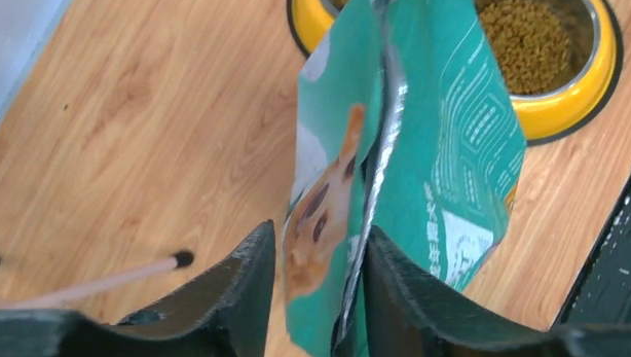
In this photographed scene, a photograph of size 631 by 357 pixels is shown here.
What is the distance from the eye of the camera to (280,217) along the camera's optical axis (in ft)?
1.66

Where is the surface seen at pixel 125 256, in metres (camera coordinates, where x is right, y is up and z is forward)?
(-0.228, -0.094, 0.535)

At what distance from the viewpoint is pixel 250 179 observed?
0.52m

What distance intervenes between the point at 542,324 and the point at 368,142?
402 mm

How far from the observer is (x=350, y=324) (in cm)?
14.7

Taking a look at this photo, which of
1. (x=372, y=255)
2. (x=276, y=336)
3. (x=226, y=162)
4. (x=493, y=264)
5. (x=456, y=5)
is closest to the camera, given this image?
(x=372, y=255)

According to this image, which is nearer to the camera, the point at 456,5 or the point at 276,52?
the point at 456,5

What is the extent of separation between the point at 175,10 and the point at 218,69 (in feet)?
0.34

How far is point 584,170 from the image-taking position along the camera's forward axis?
0.45 m

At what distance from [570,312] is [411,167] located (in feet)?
1.18

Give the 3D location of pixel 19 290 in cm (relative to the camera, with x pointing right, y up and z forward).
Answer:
(-37.1, -14.0, 55.6)

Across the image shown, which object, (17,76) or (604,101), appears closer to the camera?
(604,101)

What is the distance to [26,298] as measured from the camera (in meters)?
0.55

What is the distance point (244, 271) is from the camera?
3.99 inches

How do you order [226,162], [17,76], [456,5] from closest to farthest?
[456,5] < [226,162] < [17,76]

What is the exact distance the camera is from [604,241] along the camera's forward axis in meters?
0.44

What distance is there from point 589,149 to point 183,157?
17.82 inches

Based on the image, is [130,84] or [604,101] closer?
[604,101]

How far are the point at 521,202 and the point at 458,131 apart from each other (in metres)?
0.27

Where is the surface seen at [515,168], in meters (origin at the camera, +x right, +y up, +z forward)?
(0.131, 0.007, 0.288)

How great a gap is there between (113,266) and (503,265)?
0.45 m

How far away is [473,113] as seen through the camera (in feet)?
0.79

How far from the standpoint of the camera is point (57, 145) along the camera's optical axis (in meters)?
0.57
